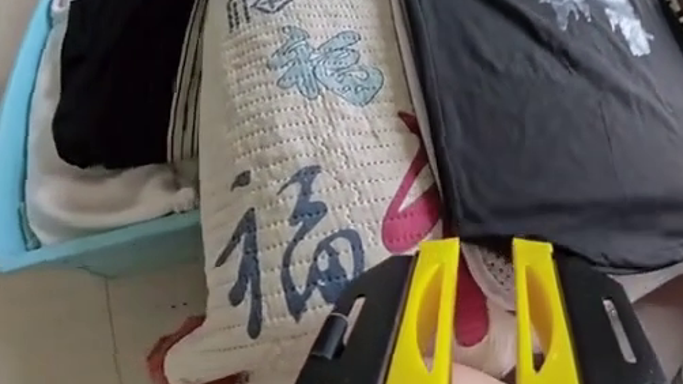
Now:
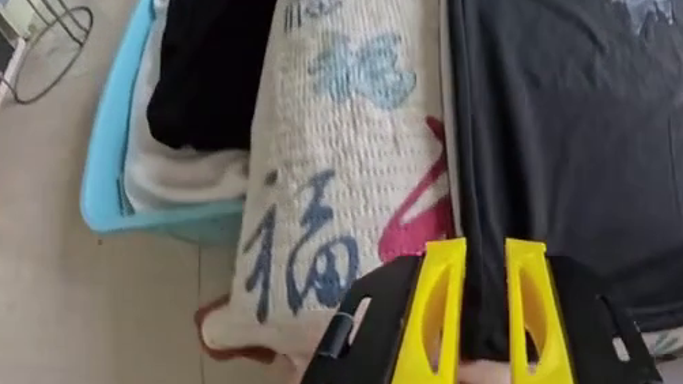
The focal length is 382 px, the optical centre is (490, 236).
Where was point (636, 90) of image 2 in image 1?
[572, 83]
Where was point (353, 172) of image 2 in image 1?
[339, 165]
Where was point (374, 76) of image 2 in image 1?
[341, 73]
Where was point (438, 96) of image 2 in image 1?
[406, 91]
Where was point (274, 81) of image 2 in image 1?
[226, 78]
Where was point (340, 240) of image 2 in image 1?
[340, 234]
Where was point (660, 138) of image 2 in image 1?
[597, 123]
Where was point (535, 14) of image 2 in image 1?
[481, 15]
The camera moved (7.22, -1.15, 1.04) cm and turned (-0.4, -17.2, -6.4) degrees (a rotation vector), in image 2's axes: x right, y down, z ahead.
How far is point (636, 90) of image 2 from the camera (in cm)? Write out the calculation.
Match in image 1: (572, 83)
Lens distortion: too large to triangulate
Depth ≈ 30.1 cm
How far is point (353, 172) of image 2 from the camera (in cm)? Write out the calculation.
Match in image 1: (339, 165)
Lens distortion: too large to triangulate
Depth ≈ 24.3 cm
